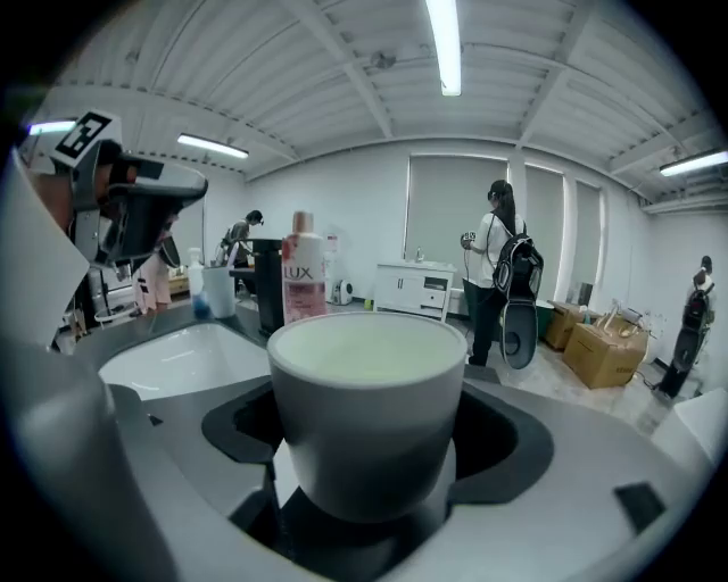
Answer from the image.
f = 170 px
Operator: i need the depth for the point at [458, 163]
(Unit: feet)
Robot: The point at [458, 163] sits about 8.0 feet away.
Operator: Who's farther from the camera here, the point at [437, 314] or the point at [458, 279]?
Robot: My answer is the point at [458, 279].
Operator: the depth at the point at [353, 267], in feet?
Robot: Around 11.5 feet.
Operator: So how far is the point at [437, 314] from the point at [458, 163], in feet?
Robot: Roughly 8.9 feet.
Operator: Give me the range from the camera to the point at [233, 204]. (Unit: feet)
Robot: Somewhere near 12.9 feet.
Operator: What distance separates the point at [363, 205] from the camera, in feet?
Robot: Looks like 10.4 feet.
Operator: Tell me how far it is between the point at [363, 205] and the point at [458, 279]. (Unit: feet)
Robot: Close to 7.5 feet.
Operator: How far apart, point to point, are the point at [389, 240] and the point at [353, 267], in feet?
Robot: Estimated: 3.0 feet.
